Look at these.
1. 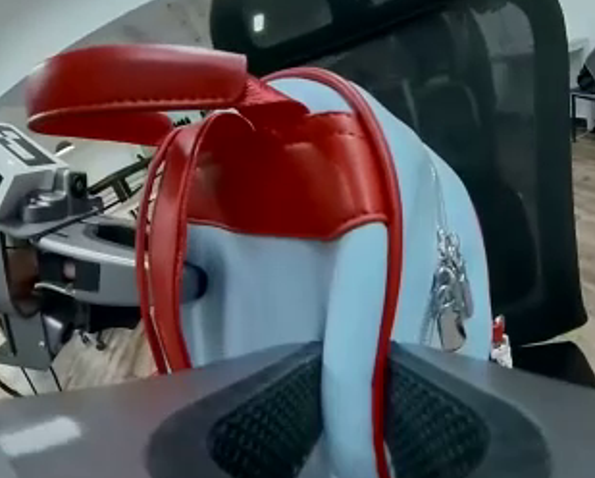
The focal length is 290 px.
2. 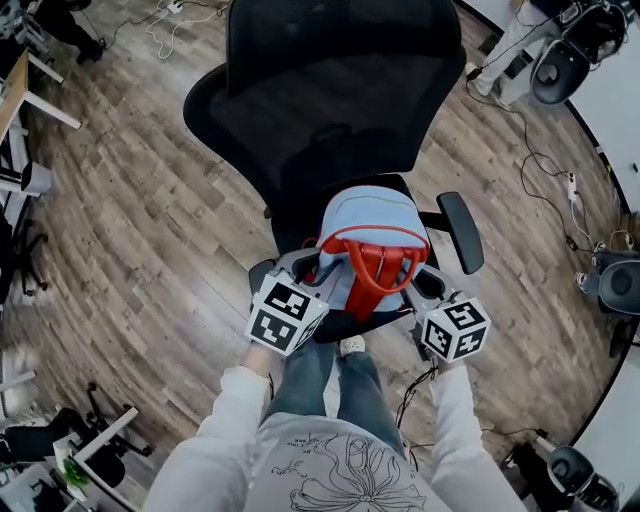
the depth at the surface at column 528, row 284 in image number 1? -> Approx. 33 centimetres
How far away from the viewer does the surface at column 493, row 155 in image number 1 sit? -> Approx. 29 centimetres
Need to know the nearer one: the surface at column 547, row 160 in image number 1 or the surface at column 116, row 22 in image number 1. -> The surface at column 547, row 160 in image number 1
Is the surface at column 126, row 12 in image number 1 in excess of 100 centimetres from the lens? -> Yes
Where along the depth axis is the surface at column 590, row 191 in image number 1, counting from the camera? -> Approx. 108 centimetres
